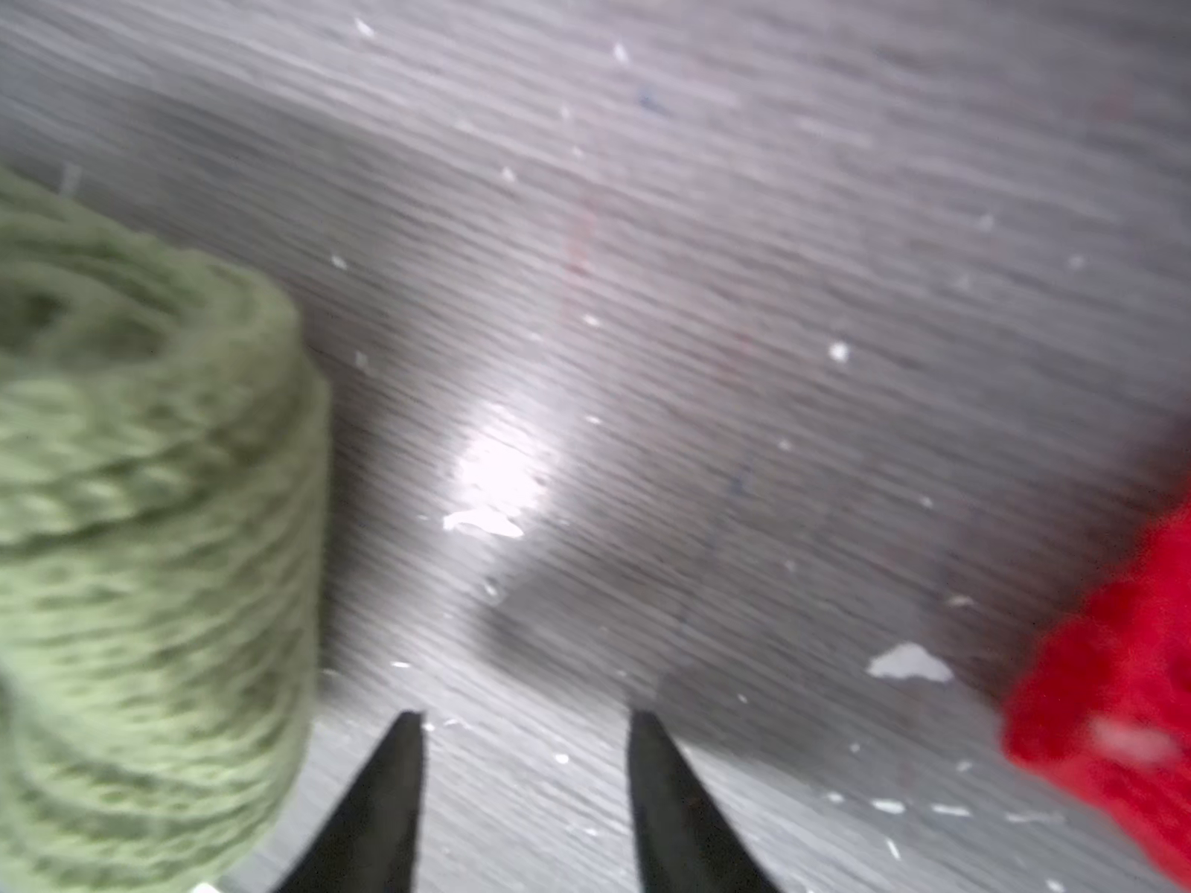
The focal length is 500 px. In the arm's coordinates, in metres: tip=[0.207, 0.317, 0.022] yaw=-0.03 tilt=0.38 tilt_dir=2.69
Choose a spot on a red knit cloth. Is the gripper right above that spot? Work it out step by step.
Red knit cloth: pixel (1105, 699)
Spot straight below the gripper: (564, 693)
Gap right in the picture ≈ 0.072 m
Gap up in the picture ≈ 0.031 m
Picture right, in the arm's axes = (cos(yaw), sin(yaw)) = (cos(-0.03), sin(-0.03)) = (1.000, -0.030)
Picture up, in the arm's axes = (-sin(yaw), cos(yaw)) = (0.030, 1.000)
Move = gap right × picture right + gap up × picture up = 0.072 × (1.000, -0.030) + 0.031 × (0.030, 1.000) = (0.073, 0.029) m
New position = tip + move = (0.207, 0.317) + (0.073, 0.029) = (0.280, 0.346) m
Length of the move = √(0.073² + 0.029²) = 0.079 m
Lined up (within 0.02 m)? 0.079 ≥ 0.02, so no
